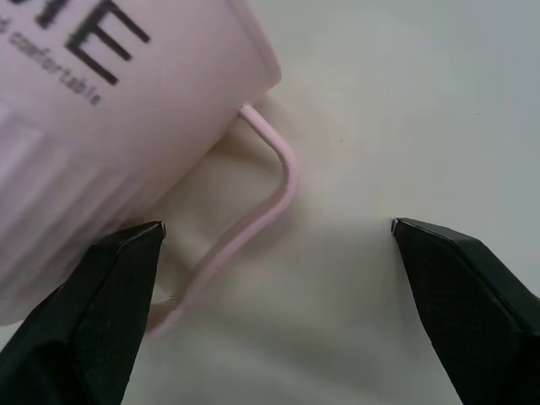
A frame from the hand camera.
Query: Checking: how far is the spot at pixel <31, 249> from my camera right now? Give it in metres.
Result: The depth is 0.072 m.
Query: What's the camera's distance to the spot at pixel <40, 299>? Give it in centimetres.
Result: Close to 8.0 cm.
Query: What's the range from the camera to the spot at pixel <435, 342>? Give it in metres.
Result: Roughly 0.079 m.
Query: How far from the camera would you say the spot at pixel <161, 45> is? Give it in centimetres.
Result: I'd estimate 6.7 cm.
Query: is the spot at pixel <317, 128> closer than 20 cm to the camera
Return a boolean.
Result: true
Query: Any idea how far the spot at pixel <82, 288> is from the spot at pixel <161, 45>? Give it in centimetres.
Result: I get 5.0 cm.
